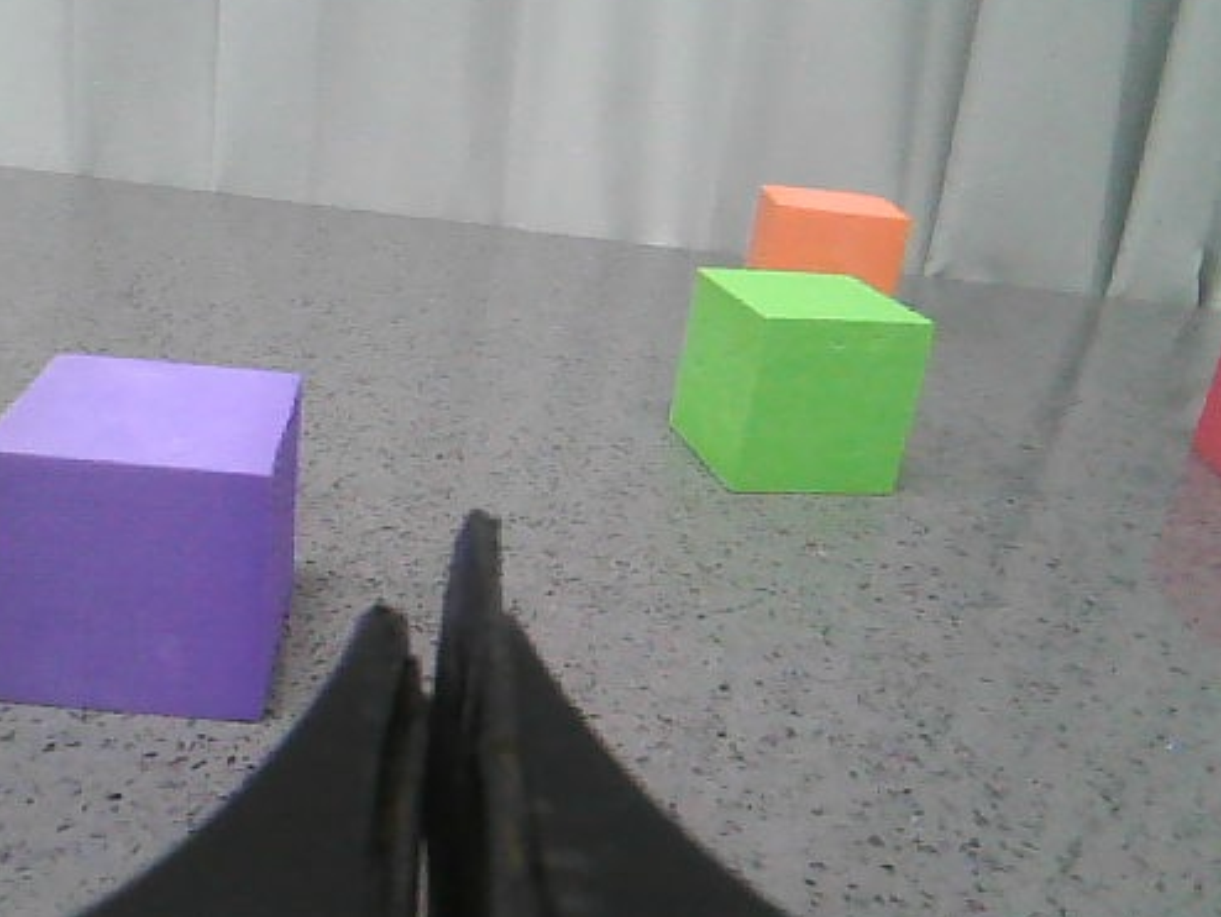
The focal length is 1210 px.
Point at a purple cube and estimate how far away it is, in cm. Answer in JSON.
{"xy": [134, 478], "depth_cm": 24.2}
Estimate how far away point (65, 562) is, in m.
0.247
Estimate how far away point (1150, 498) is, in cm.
43.9
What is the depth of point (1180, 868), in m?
0.249
